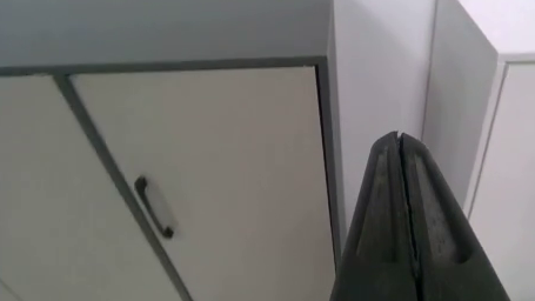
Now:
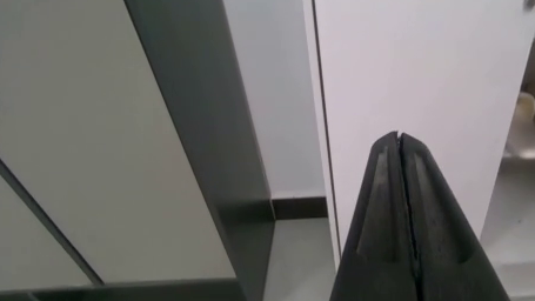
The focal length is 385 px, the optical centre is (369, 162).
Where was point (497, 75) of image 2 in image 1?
out of view
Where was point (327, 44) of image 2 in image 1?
[484, 188]
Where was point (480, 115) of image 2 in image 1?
out of view
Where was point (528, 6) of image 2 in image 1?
out of view
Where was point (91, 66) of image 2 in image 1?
[278, 203]
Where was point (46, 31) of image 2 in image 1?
[250, 180]
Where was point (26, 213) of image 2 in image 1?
out of view
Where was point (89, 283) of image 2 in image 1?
out of view
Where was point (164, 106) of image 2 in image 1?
[329, 230]
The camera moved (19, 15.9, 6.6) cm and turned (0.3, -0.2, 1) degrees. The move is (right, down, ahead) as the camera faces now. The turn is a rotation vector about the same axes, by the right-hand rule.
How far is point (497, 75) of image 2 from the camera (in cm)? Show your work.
In image 1: out of view, so can't triangulate
Depth by eye ≈ 44.9 cm
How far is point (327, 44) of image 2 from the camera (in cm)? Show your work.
In image 1: (484, 188)
Lens distortion: small
Corrected for the turn = (484, 188) rotated by (-0.3, 0.2, -1) degrees = (486, 188)
Parallax in x = 486 - 327 = 159 px
Pixels from centre = 486 - 369 = 117 px
Depth = (focal length · move right - pixels from centre · move ahead) / parallax = (385 · 19 - 117 · 6.6) / 159 = (7315 - 772.2) / 159 = 6542.8 / 159 = 41.1 cm
